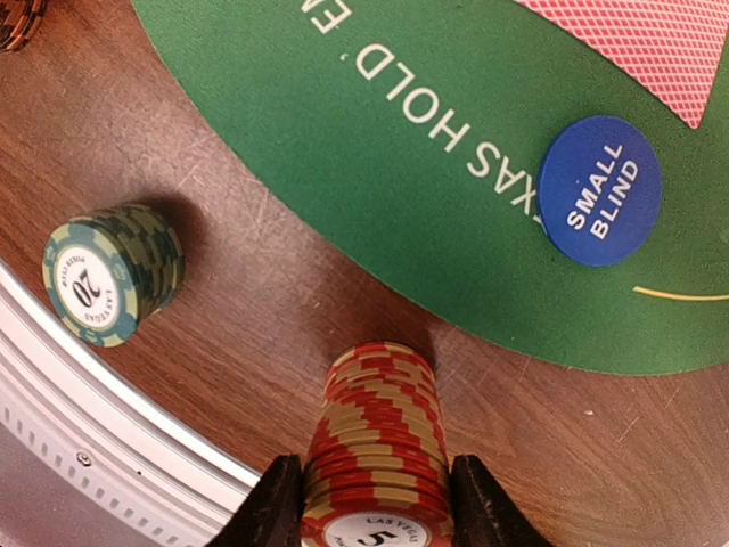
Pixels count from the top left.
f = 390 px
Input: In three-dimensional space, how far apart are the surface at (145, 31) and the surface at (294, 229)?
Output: 8.4 centimeters
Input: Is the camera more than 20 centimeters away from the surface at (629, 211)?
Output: No
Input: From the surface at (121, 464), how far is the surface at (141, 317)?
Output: 12.6 centimeters
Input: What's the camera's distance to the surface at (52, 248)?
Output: 8.9 centimeters
